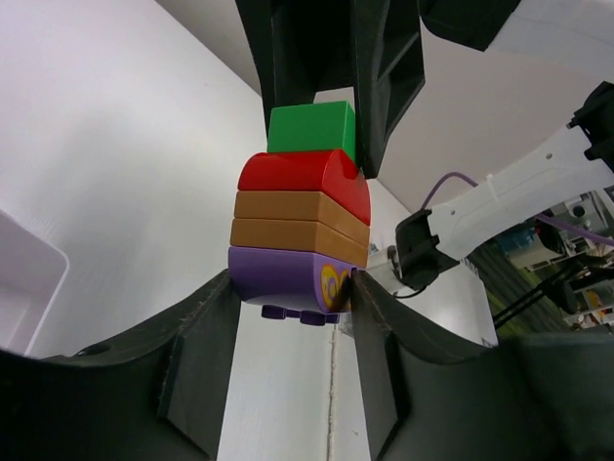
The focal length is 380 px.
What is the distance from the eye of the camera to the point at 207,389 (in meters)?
0.10

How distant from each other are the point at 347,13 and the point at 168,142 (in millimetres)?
324

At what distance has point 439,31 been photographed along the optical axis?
25.3 centimetres

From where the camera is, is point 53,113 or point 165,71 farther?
point 165,71

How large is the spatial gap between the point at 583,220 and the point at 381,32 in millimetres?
939

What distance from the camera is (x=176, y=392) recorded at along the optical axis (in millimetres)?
79

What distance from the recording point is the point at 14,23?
1.216ft

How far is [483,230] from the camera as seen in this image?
0.46 meters

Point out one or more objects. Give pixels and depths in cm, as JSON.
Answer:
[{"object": "red rounded plastic brick", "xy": [303, 177], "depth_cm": 12.4}, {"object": "purple plastic brick", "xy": [283, 274], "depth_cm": 12.1}, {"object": "green square plastic brick", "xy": [309, 128], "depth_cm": 14.3}]

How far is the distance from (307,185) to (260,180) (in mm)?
17

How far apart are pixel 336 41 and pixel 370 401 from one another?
0.17m

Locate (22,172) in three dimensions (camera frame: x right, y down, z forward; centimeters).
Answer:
(-23.6, -4.8, 31.7)

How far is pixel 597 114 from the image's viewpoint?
1.208 ft

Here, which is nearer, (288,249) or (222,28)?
(288,249)

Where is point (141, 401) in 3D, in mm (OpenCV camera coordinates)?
(-28, 28, 63)

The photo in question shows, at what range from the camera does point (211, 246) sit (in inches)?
16.93

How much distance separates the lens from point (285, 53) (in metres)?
0.17
